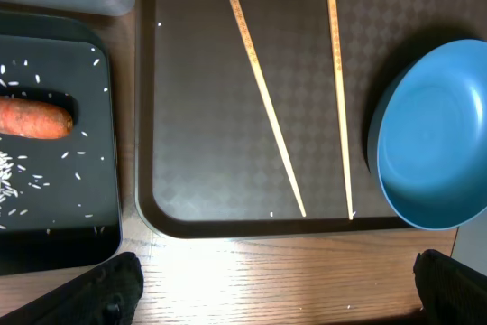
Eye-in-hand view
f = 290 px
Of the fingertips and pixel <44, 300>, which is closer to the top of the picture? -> The fingertips are closer to the top edge than pixel <44, 300>.
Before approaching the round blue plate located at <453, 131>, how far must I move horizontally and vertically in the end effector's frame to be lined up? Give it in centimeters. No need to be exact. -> Shift 22 centimeters to the right and 5 centimeters down.
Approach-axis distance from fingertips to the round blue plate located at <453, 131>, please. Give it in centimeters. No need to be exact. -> Around 27 centimeters to go.
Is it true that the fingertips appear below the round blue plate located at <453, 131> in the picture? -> Yes.
